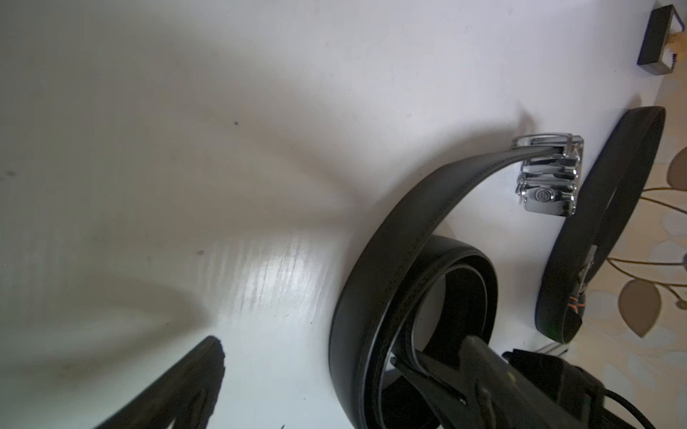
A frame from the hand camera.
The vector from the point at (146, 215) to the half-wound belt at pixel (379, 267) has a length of 10.6 centimeters.
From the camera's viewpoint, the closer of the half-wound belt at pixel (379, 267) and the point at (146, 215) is the point at (146, 215).
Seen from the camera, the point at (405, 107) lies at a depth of 13.5 centimeters.
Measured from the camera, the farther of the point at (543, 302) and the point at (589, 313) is the point at (589, 313).
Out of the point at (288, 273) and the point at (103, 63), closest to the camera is the point at (103, 63).
